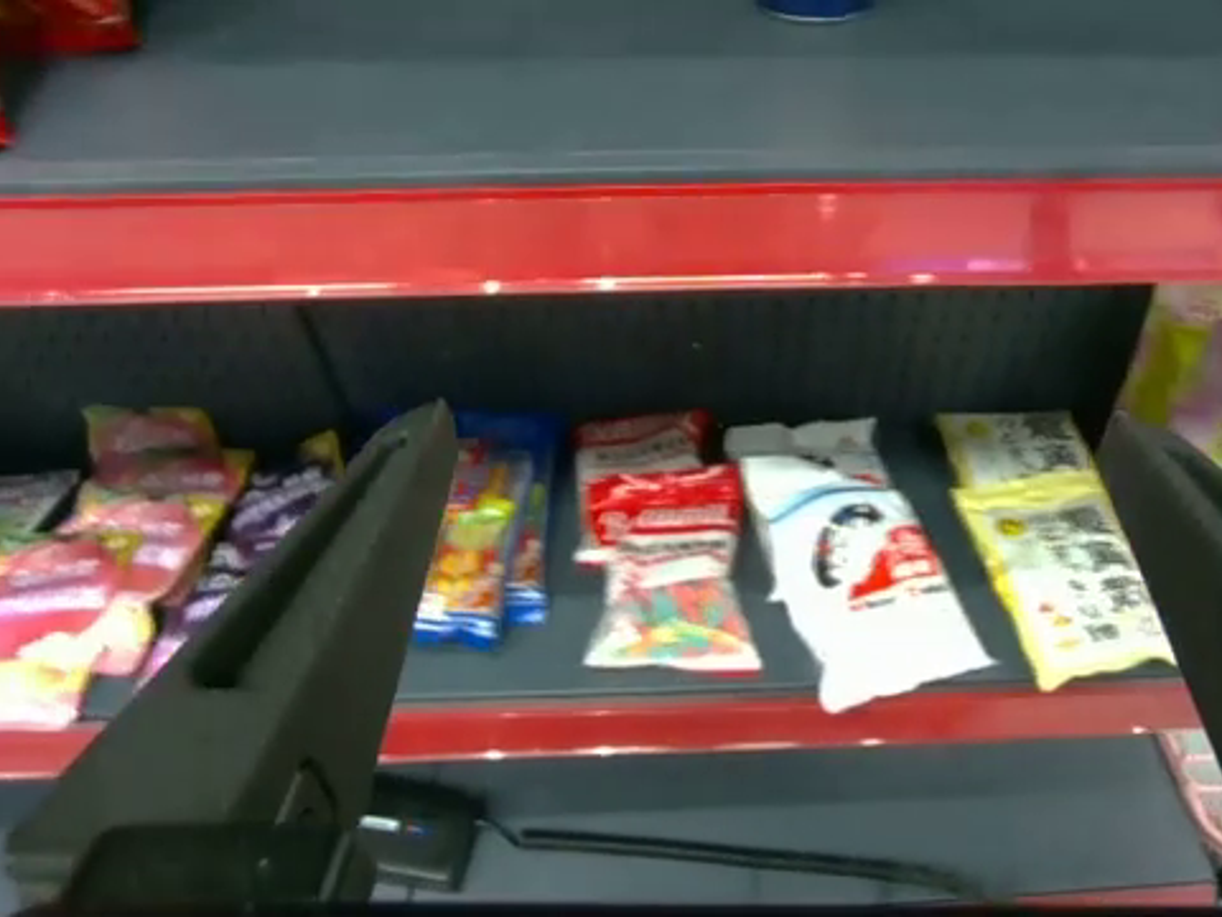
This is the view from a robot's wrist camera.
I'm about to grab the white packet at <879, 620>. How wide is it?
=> 11.3 centimeters.
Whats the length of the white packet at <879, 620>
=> 17.2 centimeters.
